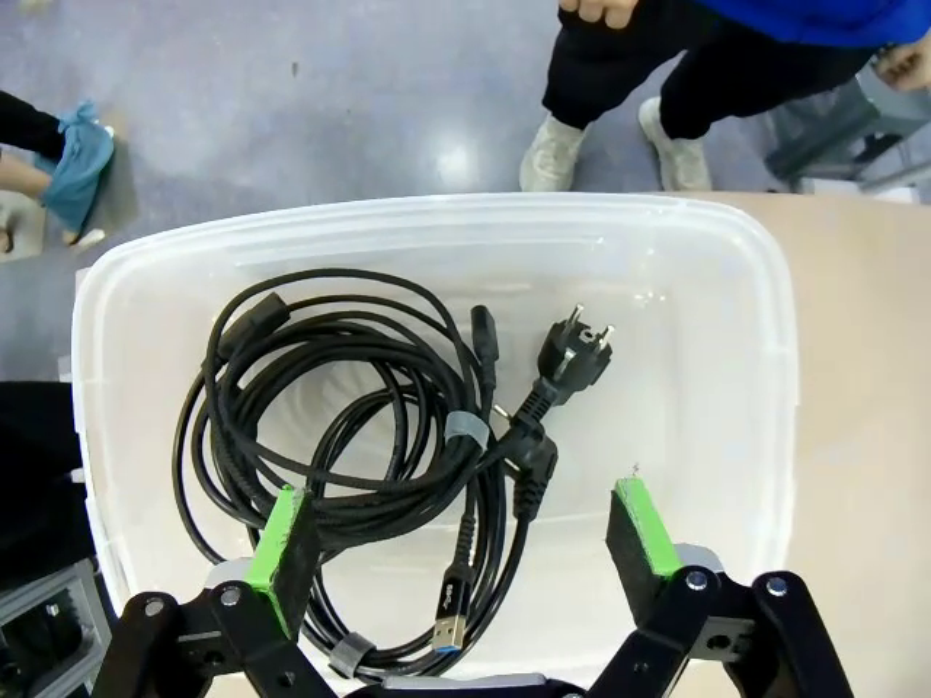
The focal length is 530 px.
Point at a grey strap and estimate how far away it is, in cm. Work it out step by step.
Position in the image: (460, 422)
Opposite edges: (445, 424), (489, 434)
Apparent size = sqrt((489 - 445)**2 + (434 - 424)**2) = 45 px
True size ~ 2.0 cm
Depth = focal length * true size / apparent size = 530 * 2.0 / 45 = 23.6 cm
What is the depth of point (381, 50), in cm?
118.9
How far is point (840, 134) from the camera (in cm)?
86.8
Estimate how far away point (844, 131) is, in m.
0.851
